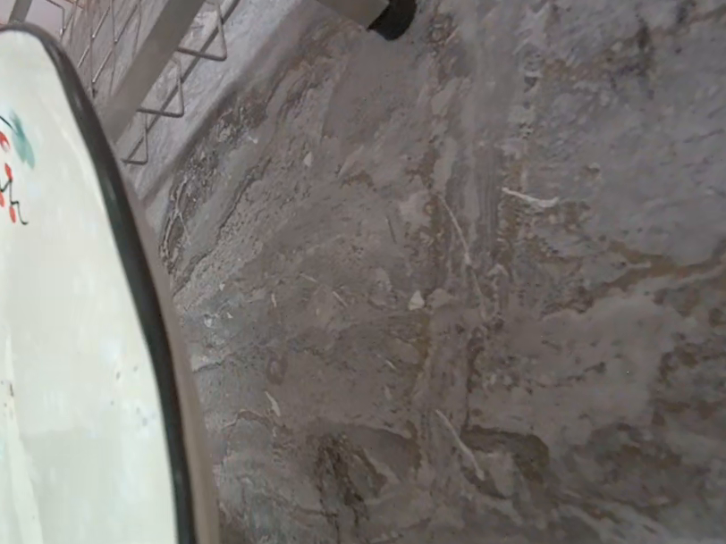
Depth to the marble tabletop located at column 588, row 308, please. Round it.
17 centimeters.

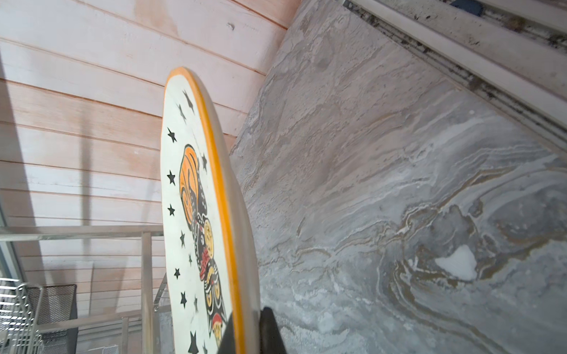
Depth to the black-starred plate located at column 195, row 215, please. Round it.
15 centimeters.

